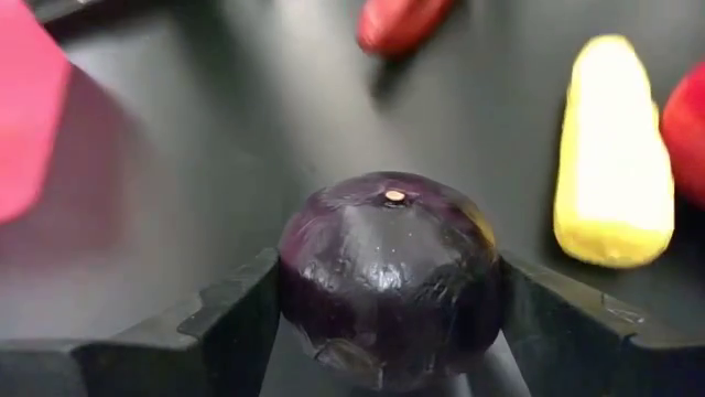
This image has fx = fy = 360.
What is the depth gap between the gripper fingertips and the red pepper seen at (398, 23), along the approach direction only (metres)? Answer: approx. 0.153 m
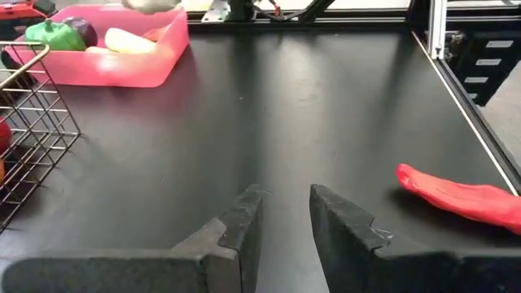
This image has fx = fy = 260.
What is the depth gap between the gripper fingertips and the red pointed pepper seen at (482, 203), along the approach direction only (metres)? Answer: approx. 0.110 m
